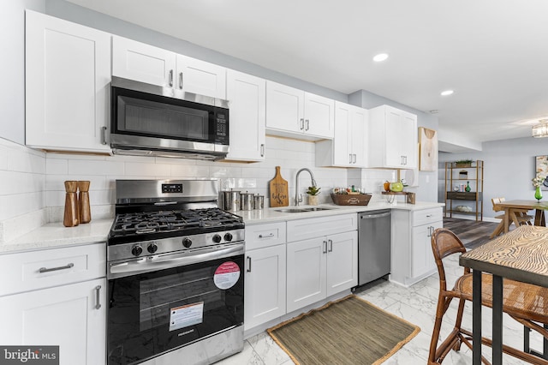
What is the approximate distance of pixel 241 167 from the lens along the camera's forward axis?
8.34ft

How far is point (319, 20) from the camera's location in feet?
6.56

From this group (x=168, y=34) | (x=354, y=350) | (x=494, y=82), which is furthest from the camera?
(x=494, y=82)

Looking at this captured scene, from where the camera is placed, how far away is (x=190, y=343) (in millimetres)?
1518

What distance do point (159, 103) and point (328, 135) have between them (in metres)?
1.85

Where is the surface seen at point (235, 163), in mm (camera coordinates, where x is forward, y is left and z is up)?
(2502, 410, 203)

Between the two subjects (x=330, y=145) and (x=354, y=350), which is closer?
(x=354, y=350)

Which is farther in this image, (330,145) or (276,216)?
(330,145)

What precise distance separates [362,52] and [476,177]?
763 centimetres

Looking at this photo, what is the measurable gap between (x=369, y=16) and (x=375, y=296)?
8.79 feet

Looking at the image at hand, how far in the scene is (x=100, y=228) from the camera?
59.1 inches

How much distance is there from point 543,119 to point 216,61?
669cm

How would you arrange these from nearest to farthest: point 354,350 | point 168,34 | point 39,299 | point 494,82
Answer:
1. point 39,299
2. point 354,350
3. point 168,34
4. point 494,82

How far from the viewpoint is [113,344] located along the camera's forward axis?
130cm

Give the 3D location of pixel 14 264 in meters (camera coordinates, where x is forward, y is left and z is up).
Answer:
(1.10, 1.21, -0.38)

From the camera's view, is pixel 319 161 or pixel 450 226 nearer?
pixel 319 161

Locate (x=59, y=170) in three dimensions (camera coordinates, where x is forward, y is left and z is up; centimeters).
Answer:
(175, 158, 9)

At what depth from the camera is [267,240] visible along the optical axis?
1940 millimetres

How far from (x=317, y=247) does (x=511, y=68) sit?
3.16 metres

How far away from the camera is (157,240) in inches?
54.6

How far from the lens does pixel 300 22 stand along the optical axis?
2020 mm

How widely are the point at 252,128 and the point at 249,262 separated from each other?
1194mm

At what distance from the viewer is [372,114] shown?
10.8 feet
